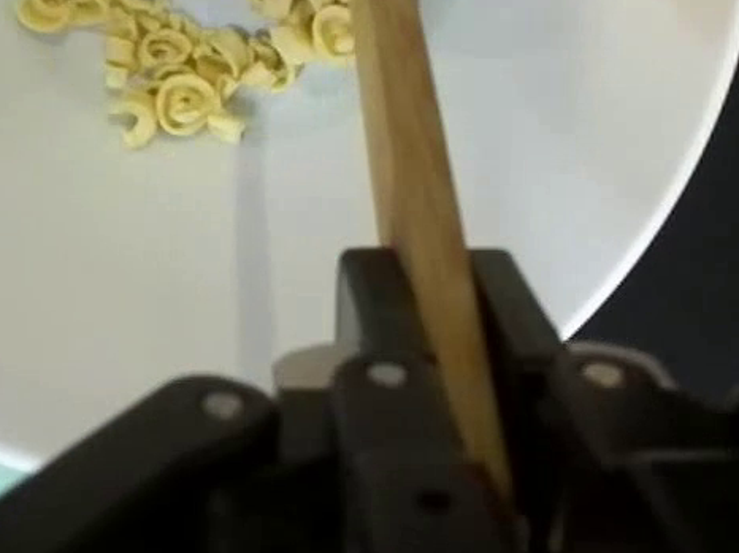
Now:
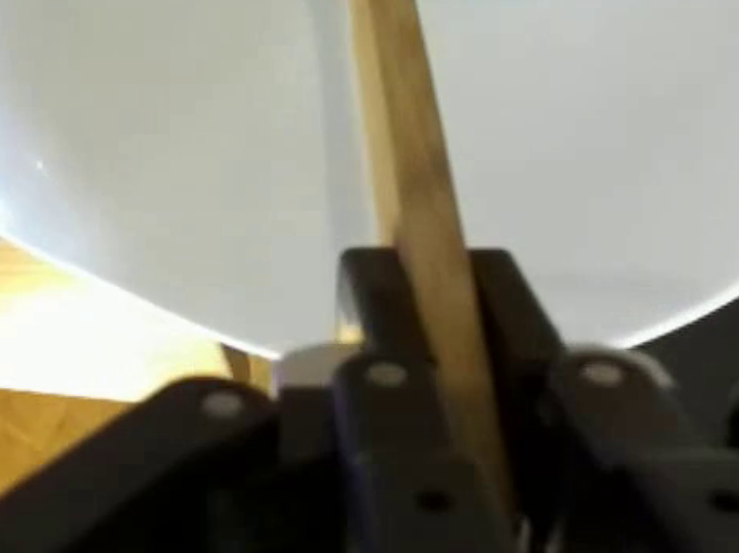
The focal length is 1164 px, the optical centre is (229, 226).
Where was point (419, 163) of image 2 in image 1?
moved
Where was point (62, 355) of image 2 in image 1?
out of view
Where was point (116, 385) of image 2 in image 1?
out of view
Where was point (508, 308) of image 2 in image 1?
on the gripper
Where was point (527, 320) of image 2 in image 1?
on the gripper
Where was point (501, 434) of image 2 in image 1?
on the gripper
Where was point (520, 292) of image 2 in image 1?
on the gripper
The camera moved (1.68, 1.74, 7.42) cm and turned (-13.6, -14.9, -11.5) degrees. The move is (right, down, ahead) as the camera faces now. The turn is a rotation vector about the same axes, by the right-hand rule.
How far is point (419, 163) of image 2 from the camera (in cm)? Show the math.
Same point in image 1: it moved, so can't triangulate
Estimated depth ≈ 17.1 cm
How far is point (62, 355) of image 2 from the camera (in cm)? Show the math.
Same point in image 1: out of view, so can't triangulate
Estimated depth ≈ 62.7 cm
